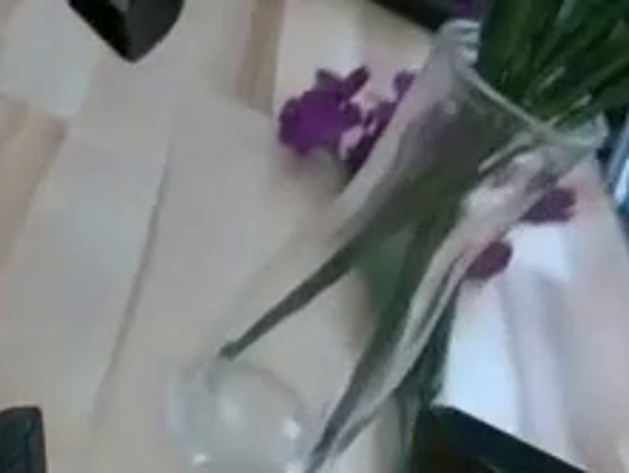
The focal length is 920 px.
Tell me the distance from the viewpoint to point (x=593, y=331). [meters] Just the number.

0.479

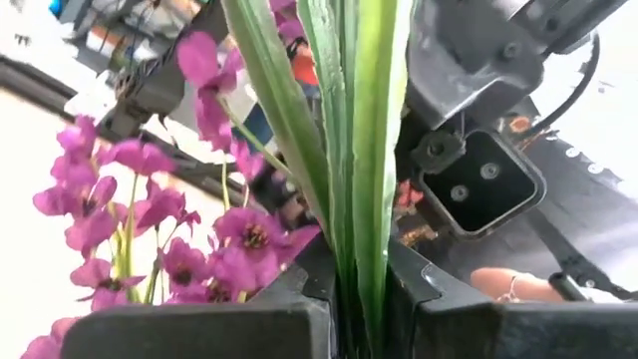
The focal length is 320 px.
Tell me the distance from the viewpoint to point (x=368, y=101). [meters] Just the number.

0.075

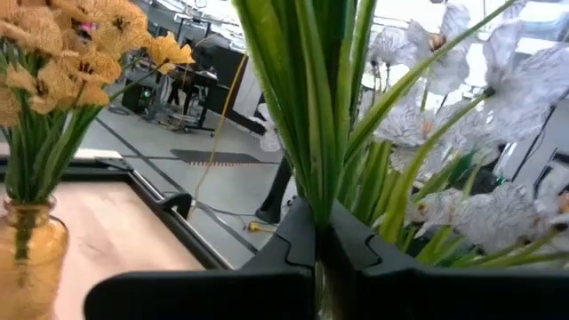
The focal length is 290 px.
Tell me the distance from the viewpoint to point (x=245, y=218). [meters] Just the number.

2.659

